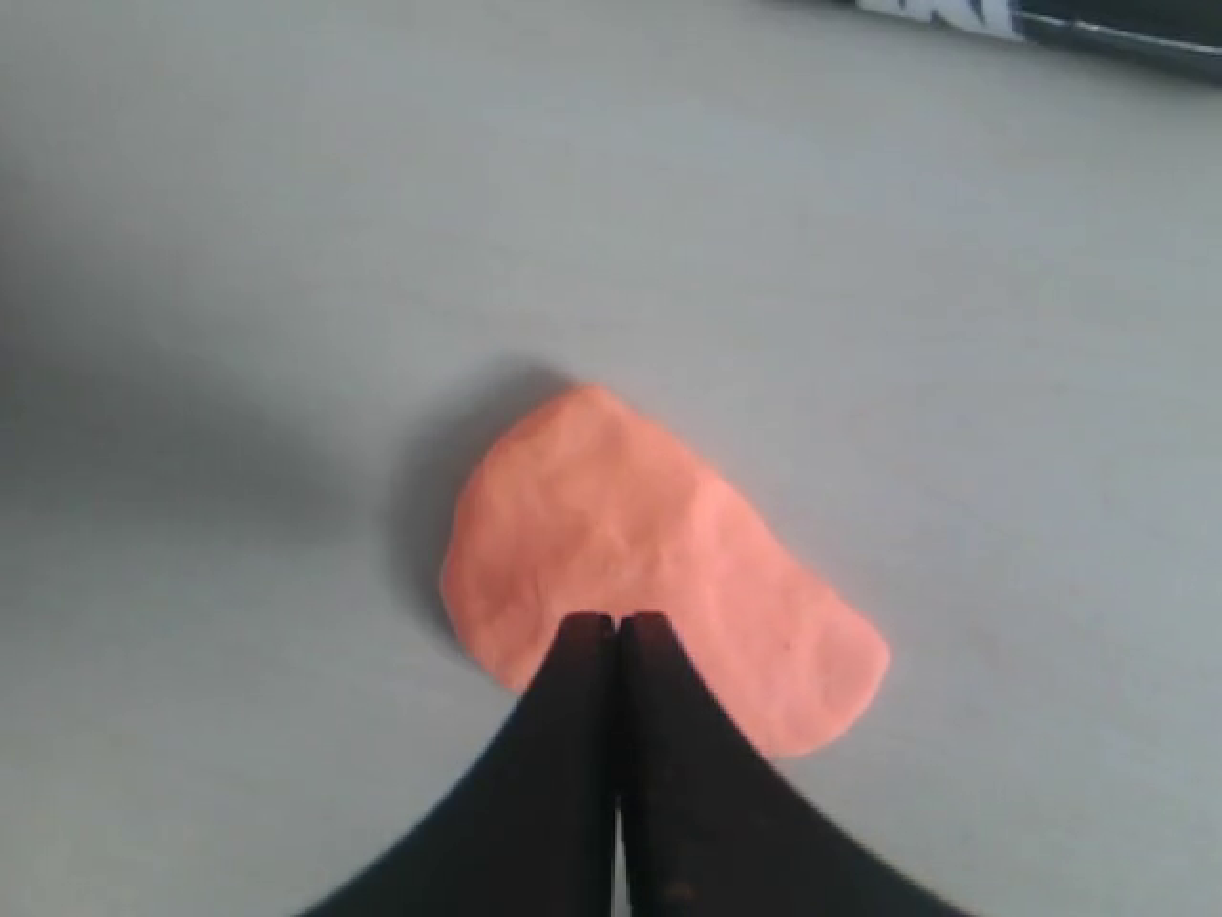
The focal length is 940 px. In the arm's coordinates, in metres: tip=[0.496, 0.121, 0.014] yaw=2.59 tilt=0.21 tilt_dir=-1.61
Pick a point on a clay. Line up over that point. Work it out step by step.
Clay: at (587, 511)
Spot straight below the gripper: (632, 611)
Gap right in the picture ≈ -0.008 m
Gap up in the picture ≈ 0.015 m
Picture right, in the arm's axes = (cos(yaw), sin(yaw)) = (cos(2.59), sin(2.59)) = (-0.852, 0.524)
Picture up, in the arm's axes = (-sin(yaw), cos(yaw)) = (-0.524, -0.852)
Move = gap right × picture right + gap up × picture up = -0.008 × (-0.852, 0.524) + 0.015 × (-0.524, -0.852) = (-0.001, -0.017) m
Target = tip + move = (0.496, 0.121) + (-0.001, -0.017) = (0.495, 0.104) m
Length of the move = √((-0.001)² + (-0.017)²) = 0.017 m
Lined up already (within 0.02 m)? 0.017 < 0.02, so yes
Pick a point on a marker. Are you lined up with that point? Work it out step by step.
Marker: at (1165, 33)
Spot straight below the gripper: (632, 611)
Gap right in the picture ≈ 0.071 m
Gap up in the picture ≈ 0.086 m
Picture right, in the arm's axes = (cos(yaw), sin(yaw)) = (cos(2.59), sin(2.59)) = (-0.852, 0.524)
Picture up, in the arm's axes = (-sin(yaw), cos(yaw)) = (-0.524, -0.852)
Move = gap right × picture right + gap up × picture up = 0.071 × (-0.852, 0.524) + 0.086 × (-0.524, -0.852) = (-0.106, -0.036) m
Target = tip + move = (0.496, 0.121) + (-0.106, -0.036) = (0.390, 0.085) m
Length of the move = √((-0.106)² + (-0.036)²) = 0.112 m
Lined up (within 0.02 m)? 0.112 ≥ 0.02, so no
